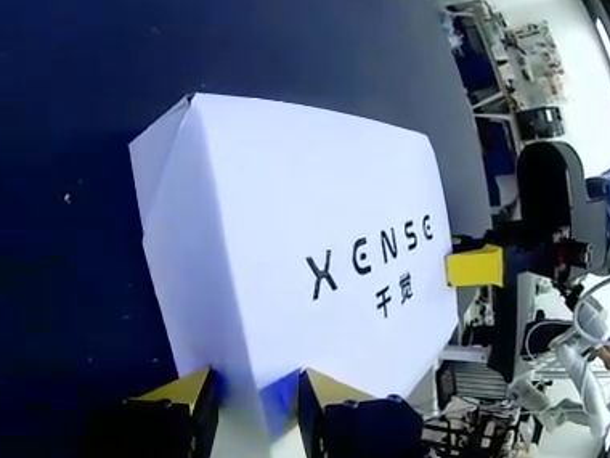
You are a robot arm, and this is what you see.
How far back from the lens is the surface at (336, 61)?
a. 16.0 cm
b. 22.7 cm
c. 32.2 cm
Answer: b
What's the distance to the surface at (93, 282) from the camera position?
a. 5.6 cm
b. 26.7 cm
c. 15.9 cm
d. 9.5 cm
Answer: d
Give the depth of the box seen at (291, 257) relative to the camera.
a. 7.3 cm
b. 5.2 cm
c. 14.6 cm
d. 10.3 cm
Answer: d
